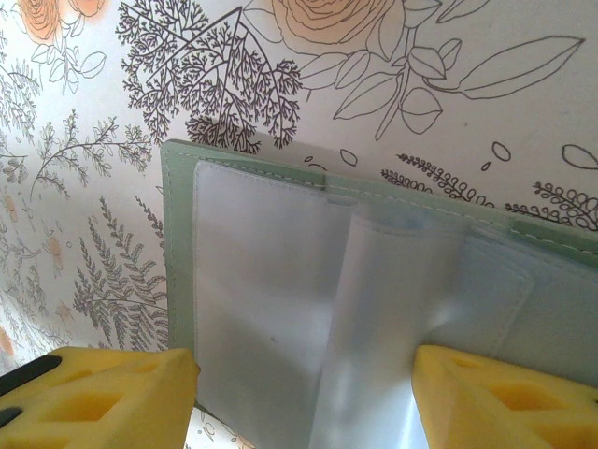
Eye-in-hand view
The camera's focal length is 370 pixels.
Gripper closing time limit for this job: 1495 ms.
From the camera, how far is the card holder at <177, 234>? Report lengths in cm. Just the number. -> 14.5
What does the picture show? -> A green stitched holder with clear plastic pockets lies on a floral-patterned surface, with yellow gripper fingers at the bottom edge.
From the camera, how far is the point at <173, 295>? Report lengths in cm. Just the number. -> 15.3
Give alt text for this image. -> Yellow gripper fingers over a green holder with clear pockets on a floral surface.
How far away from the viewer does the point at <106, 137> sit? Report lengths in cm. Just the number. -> 15.3
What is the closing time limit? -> 1495 ms
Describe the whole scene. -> A white surface printed with dark outlined leaves, ferns and peach-coloured flowers fills the background. On it lies an open green holder with stitched edges and translucent plastic pockets. Two yellow gripper fingers reach in from the bottom of the view.
